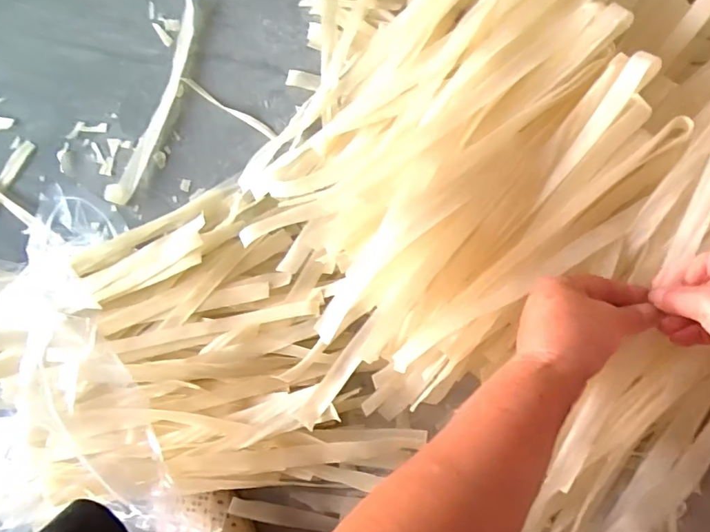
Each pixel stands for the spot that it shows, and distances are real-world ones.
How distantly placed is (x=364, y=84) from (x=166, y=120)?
23.4cm

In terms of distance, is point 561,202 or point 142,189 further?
point 142,189

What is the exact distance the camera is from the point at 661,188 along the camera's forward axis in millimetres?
397

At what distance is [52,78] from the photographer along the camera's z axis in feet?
1.968

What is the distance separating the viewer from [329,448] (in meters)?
0.448

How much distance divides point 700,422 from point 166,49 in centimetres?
63.0

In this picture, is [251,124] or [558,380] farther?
[251,124]

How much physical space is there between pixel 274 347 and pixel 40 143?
15.04 inches

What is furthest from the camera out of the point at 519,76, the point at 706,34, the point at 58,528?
the point at 706,34

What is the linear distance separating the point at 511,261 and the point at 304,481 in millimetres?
272

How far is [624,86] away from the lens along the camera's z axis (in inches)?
14.99

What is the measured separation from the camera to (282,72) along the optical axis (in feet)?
1.810

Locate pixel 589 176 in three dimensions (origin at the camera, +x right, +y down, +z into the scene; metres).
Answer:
(0.187, -0.072, 0.398)

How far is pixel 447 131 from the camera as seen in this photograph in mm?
403

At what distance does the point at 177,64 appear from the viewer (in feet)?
1.839

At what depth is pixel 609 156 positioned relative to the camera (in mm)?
394

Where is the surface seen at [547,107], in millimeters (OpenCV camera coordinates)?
(155, -128, 403)

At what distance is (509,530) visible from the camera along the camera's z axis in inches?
10.05

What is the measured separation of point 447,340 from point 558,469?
0.403 feet

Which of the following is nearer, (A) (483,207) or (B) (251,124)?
(A) (483,207)

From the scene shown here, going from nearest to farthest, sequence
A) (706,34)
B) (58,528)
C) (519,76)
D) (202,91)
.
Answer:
(58,528)
(519,76)
(706,34)
(202,91)

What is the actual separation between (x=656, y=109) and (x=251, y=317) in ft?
1.298

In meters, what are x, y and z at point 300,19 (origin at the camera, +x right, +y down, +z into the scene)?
(-0.060, -0.269, 0.550)
